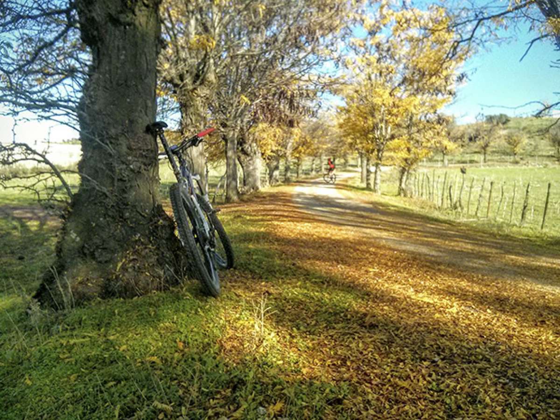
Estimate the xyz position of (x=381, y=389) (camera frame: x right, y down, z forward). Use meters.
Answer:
(0.67, 1.19, 2.29)

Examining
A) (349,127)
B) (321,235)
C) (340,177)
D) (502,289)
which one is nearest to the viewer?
(502,289)

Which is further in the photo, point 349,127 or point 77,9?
point 349,127

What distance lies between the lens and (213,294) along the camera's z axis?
3367mm

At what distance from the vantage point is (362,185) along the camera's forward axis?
3216cm

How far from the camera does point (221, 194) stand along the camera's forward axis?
21.9 meters

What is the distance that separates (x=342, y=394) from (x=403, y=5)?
61.8 feet

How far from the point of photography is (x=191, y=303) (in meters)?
3.26

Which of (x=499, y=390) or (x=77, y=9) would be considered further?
(x=77, y=9)

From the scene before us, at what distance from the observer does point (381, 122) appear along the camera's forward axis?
21.3 metres

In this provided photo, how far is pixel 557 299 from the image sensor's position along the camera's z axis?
4.31 meters

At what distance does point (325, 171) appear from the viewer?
5488 centimetres

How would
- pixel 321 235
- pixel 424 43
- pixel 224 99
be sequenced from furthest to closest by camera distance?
pixel 424 43 → pixel 224 99 → pixel 321 235

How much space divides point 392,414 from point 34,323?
9.66 ft

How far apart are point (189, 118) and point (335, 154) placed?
1560 inches

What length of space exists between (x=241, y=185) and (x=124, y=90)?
30960 millimetres

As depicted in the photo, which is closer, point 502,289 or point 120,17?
point 120,17

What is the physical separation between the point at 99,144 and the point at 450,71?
1964cm

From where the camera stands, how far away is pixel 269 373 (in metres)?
2.40

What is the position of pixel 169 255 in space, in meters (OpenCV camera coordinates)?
(-1.22, 0.50, 3.82)

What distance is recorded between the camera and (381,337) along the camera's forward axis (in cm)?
291

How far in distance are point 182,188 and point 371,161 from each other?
2274 centimetres

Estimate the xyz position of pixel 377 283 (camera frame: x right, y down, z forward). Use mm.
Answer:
(1229, 924, 4352)
